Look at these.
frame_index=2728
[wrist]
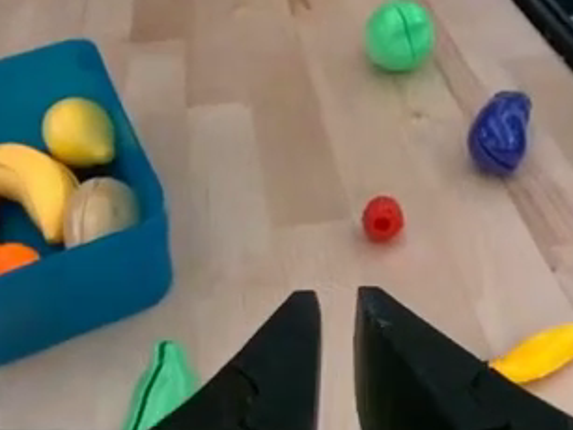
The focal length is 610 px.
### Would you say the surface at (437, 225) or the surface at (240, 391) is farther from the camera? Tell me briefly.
The more distant is the surface at (437, 225).

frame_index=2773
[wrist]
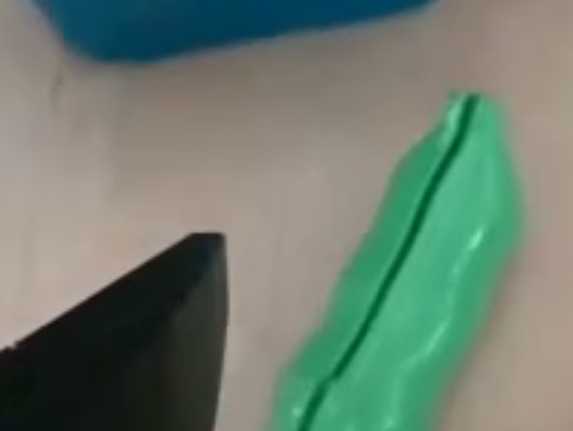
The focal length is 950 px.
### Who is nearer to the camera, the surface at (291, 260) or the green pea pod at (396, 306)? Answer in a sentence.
It looks like the green pea pod at (396, 306) is nearer.

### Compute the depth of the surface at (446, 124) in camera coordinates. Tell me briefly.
That's 20.0 cm.

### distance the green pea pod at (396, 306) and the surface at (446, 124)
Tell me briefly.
Looks like 4.1 cm.

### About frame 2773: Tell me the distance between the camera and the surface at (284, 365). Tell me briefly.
Roughly 21.5 cm.

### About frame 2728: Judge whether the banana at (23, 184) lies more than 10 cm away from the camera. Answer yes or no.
Yes.

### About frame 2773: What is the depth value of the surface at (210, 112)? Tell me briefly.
Estimated at 24.2 cm.

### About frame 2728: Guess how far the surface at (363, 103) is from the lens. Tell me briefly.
43.1 cm from the camera.

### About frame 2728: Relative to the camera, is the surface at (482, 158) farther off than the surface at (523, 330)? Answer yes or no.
Yes.

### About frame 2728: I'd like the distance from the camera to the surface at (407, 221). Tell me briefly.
It's 34.9 cm away.

